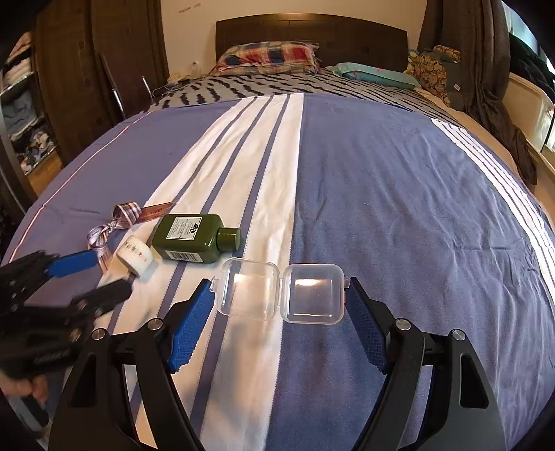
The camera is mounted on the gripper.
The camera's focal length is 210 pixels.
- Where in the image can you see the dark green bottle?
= column 194, row 238
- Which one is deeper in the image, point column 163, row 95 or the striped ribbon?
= point column 163, row 95
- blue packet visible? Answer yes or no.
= No.
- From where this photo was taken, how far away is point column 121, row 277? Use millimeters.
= 172
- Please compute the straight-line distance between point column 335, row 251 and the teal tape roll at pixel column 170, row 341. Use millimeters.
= Teal tape roll not visible.
